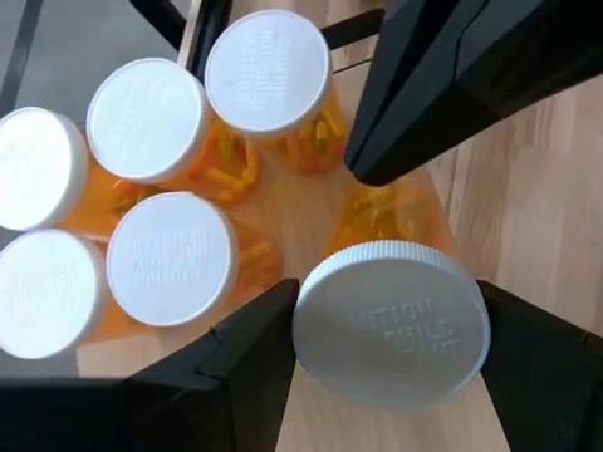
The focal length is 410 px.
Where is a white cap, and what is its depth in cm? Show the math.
Location: (392, 330)
Endpoints: (293, 325), (489, 325)
Size in pixels = 489 - 293 = 196 px
Real size ≈ 4.3 cm
Depth = focal length · real size / size in pixels = 410 · 4.3 / 196 = 9.0 cm
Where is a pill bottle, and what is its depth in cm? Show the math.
Location: (271, 94)
Endpoints: (215, 110), (332, 81)
Size in pixels = √((332 - 215)² + (110 - 81)²) = 121 px
Real size ≈ 3.7 cm
Depth = focal length · real size / size in pixels = 410 · 3.7 / 121 = 12.5 cm
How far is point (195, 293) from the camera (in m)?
0.12
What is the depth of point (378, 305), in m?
0.09
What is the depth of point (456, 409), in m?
0.17
